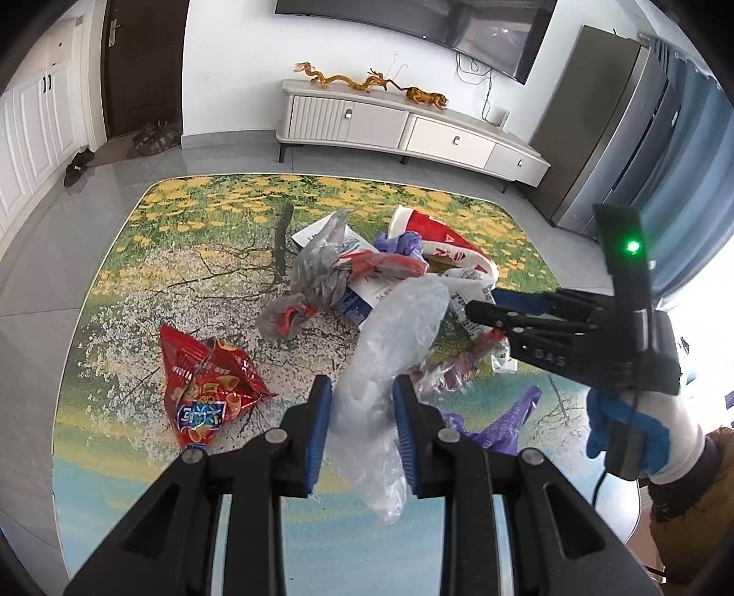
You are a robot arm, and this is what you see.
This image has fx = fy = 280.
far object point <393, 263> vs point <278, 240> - point <278, 240>
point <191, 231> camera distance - 25.6 cm
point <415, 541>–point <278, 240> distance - 28.9 cm
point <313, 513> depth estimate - 14.0 cm
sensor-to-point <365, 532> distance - 13.8 cm
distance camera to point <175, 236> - 24.8 cm
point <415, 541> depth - 13.8 cm
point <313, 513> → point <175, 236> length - 28.8 cm
